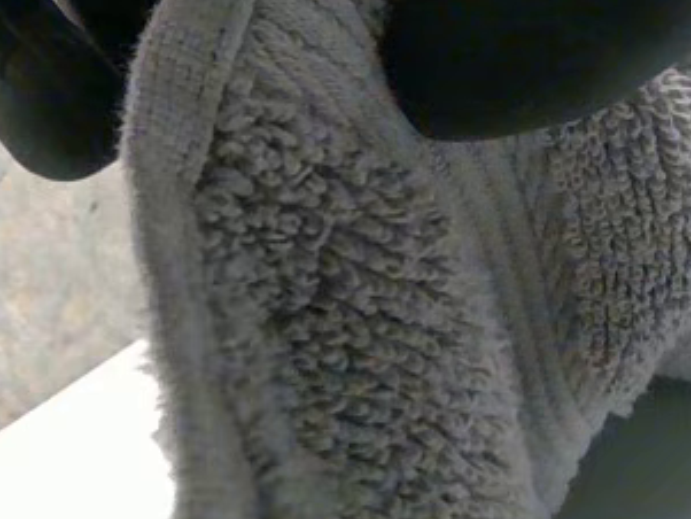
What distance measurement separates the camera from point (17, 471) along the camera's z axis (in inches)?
22.60

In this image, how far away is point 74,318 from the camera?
643 millimetres

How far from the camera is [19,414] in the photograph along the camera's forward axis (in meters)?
0.64

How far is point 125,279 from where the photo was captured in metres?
0.65

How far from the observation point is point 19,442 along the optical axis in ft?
2.00

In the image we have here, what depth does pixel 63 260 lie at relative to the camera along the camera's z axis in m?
0.63

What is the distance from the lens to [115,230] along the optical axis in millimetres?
639

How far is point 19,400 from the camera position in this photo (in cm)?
64.2
